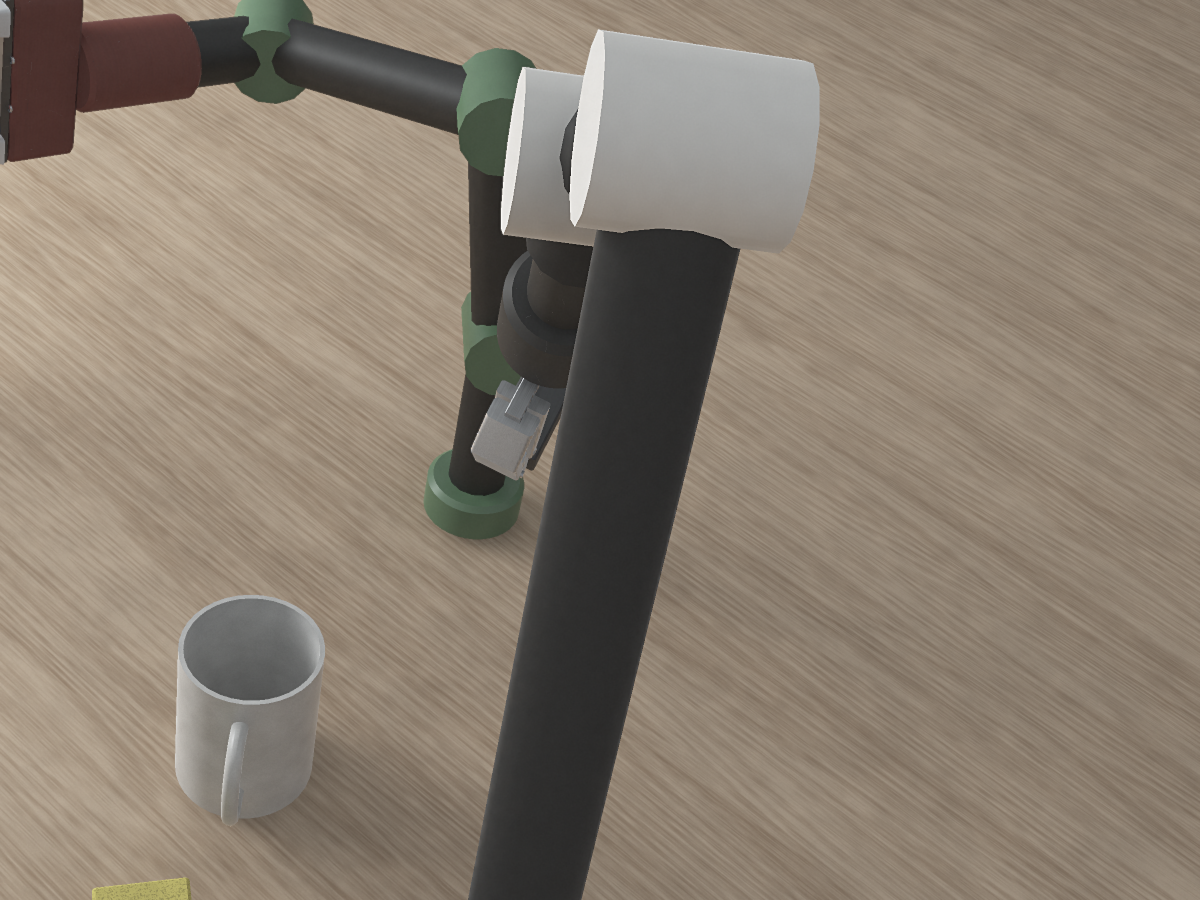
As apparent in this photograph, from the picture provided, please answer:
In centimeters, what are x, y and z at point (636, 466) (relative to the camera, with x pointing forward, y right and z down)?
(63.5, 1.4, 0.6)

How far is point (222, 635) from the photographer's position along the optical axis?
104.9 cm

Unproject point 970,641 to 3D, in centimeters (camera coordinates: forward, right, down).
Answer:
(128.7, 28.6, 14.8)

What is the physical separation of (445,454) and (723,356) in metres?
0.33

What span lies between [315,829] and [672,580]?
13.92 inches

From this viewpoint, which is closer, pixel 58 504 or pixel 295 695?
pixel 295 695

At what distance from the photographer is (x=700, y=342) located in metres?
0.61

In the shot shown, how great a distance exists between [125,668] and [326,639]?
0.450 ft

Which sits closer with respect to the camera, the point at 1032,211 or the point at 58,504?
the point at 58,504

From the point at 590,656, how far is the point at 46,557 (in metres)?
0.63

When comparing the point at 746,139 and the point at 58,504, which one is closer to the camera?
the point at 746,139

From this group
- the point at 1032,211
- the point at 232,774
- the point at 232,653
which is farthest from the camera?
the point at 1032,211

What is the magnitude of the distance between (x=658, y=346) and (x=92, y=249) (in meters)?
0.97

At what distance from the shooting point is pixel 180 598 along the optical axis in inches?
46.16

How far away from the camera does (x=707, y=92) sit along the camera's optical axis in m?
0.56

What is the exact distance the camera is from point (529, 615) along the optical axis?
27.34 inches

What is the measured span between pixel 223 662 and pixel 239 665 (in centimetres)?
1.2

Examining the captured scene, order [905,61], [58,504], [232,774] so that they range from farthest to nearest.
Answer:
1. [905,61]
2. [58,504]
3. [232,774]

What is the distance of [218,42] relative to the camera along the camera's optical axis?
1112mm

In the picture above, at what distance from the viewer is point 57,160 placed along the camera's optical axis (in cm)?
153.4

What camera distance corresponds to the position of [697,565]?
1293 millimetres

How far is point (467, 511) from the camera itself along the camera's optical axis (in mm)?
1245

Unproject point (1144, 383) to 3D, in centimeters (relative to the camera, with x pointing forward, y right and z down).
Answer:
(159.1, 52.0, -6.4)
